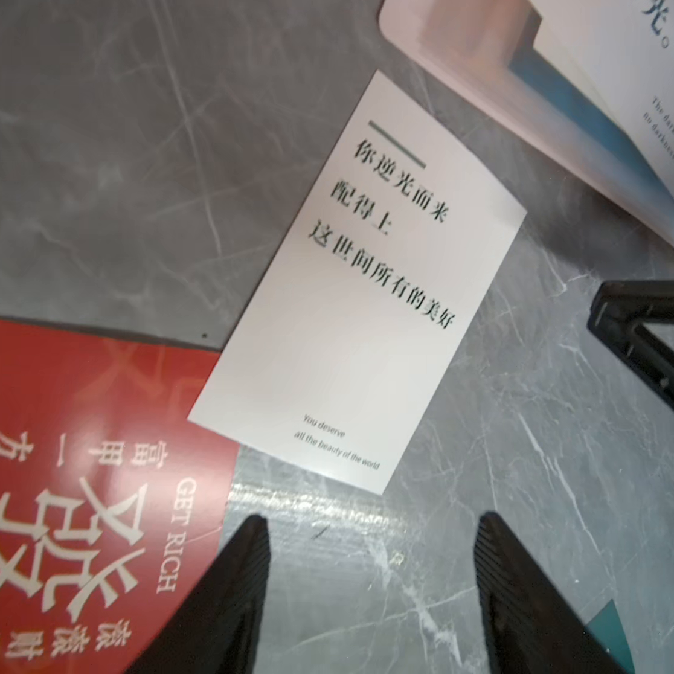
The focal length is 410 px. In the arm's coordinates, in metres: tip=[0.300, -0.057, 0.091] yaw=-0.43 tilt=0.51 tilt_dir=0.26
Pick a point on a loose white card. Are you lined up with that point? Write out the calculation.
Loose white card: at (360, 288)
Where the gripper would land: (302, 411)
Error right in the image ≈ 0.025 m
Error up in the image ≈ 0.046 m
Image right, in the arm's axes = (cos(yaw), sin(yaw)) = (cos(-0.43), sin(-0.43)) = (0.909, -0.417)
Image up, in the arm's axes = (-sin(yaw), cos(yaw)) = (0.417, 0.909)
Move = error right × image right + error up × image up = 0.025 × (0.909, -0.417) + 0.046 × (0.417, 0.909) = (0.042, 0.031) m
New position = tip + move = (0.300, -0.057) + (0.042, 0.031) = (0.342, -0.026) m
Length of the move = √(0.042² + 0.031²) = 0.052 m
Lined up (within 0.02 m)? 0.052 ≥ 0.02, so no
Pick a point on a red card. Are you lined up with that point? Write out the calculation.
Red card: at (58, 500)
Where the gripper would land: (302, 411)
Error right in the image ≈ -0.083 m
Error up in the image ≈ -0.016 m
Image right, in the arm's axes = (cos(yaw), sin(yaw)) = (cos(-0.43), sin(-0.43)) = (0.909, -0.417)
Image up, in the arm's axes = (-sin(yaw), cos(yaw)) = (0.417, 0.909)
Move = error right × image right + error up × image up = -0.083 × (0.909, -0.417) + (-0.016) × (0.417, 0.909) = (-0.082, 0.020) m
New position = tip + move = (0.300, -0.057) + (-0.082, 0.020) = (0.218, -0.037) m
Length of the move = √((-0.082)² + 0.020²) = 0.084 m
Lined up (within 0.02 m)? 0.084 ≥ 0.02, so no
